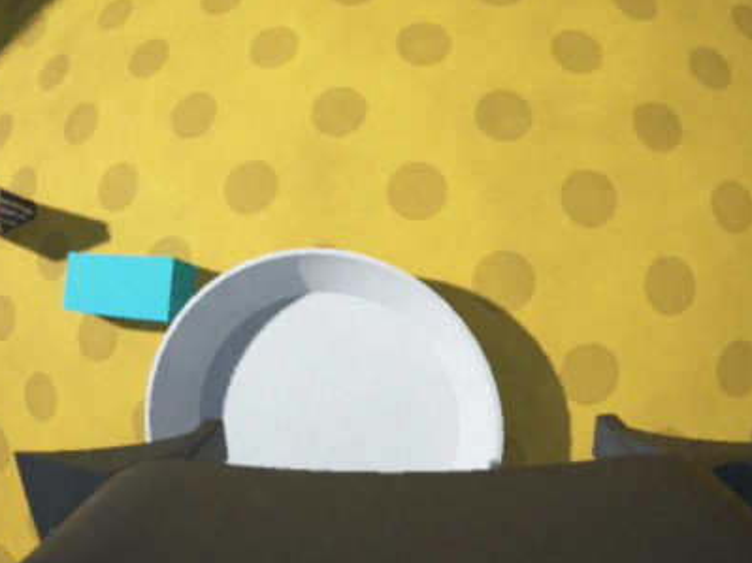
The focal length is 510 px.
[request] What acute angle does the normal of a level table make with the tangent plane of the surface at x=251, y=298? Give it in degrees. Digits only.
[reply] 32
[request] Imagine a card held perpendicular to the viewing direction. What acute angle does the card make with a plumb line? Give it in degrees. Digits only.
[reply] 80
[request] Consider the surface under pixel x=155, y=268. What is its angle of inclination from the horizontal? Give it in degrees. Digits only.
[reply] 0
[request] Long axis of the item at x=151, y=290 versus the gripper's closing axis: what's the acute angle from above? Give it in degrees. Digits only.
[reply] 3
